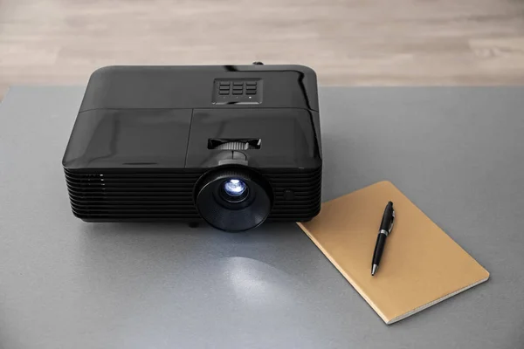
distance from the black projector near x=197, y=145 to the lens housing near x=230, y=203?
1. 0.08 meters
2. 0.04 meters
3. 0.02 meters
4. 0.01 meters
1
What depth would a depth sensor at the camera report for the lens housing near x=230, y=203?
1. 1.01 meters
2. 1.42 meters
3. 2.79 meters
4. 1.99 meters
2
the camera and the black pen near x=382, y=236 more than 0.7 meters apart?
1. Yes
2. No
1
